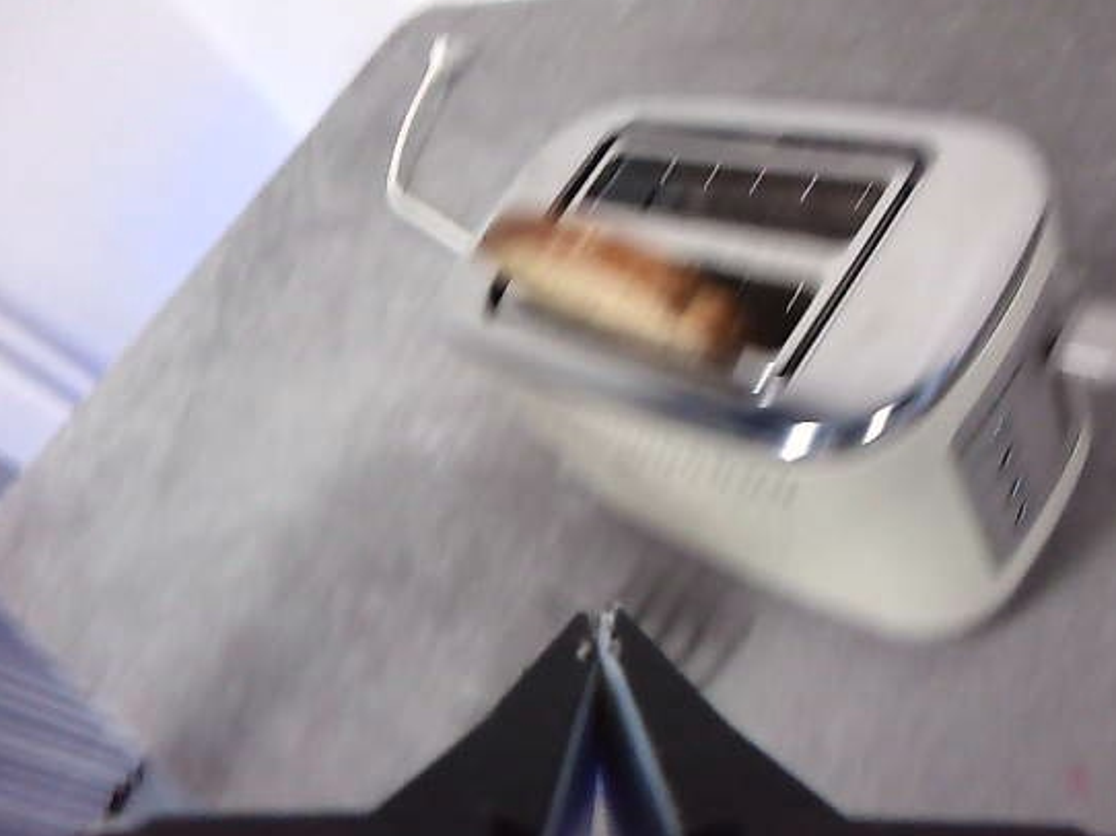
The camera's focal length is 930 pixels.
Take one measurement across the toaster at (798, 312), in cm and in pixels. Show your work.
Real size ≈ 28.5 cm
Edge pixels: (521, 171), (1083, 459)
Size in the image = √((1083 - 521)² + (459 - 171)²) = 631 px
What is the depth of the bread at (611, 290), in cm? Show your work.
Real size ≈ 3.3 cm
Edge pixels: (597, 326), (631, 246)
Size in the image = √((631 - 597)² + (326 - 246)²) = 87 px
Distance = focal length · real size / size in the image = 930 · 3.3 / 87 = 35.3 cm
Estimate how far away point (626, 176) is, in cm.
41.2
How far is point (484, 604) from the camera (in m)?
0.56
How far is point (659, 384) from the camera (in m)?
0.34
